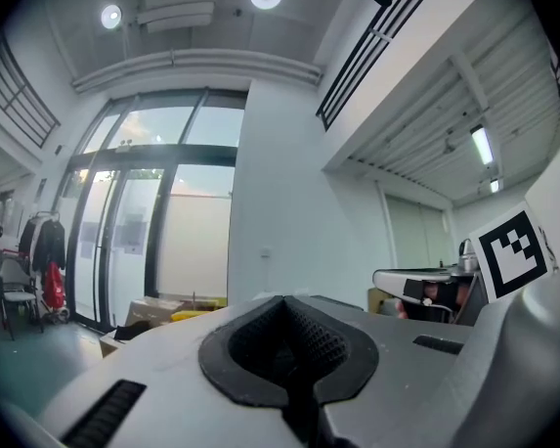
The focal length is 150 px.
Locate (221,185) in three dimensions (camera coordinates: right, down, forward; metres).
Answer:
(-0.803, -0.531, 1.914)

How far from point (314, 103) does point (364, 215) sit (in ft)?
7.935

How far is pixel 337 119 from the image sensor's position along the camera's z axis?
1.577m

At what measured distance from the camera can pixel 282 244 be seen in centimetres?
158.7

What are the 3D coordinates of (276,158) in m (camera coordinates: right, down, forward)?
(-0.051, -0.854, 1.843)

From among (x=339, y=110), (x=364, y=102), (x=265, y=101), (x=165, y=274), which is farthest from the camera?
(x=265, y=101)

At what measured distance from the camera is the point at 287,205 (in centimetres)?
171.4

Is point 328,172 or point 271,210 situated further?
point 328,172

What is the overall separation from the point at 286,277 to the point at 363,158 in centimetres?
212.3

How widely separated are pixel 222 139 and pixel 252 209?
1421 mm

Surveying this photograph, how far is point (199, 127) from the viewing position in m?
2.040

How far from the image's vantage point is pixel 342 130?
1.519 meters

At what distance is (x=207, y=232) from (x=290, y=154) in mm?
1506

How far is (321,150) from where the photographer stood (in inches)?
78.66

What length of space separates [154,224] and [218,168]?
3.725ft

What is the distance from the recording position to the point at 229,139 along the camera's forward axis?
6.884 feet

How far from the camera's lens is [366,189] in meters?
2.163

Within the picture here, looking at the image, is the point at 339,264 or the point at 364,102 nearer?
the point at 364,102

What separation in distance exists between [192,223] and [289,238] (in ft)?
3.998

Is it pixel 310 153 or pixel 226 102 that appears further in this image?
pixel 226 102

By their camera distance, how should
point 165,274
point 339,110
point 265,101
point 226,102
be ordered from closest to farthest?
point 165,274, point 339,110, point 265,101, point 226,102

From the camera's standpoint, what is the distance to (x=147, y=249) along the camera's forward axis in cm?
141.6

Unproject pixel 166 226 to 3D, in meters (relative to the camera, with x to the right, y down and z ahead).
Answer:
(-1.422, 0.031, 1.591)
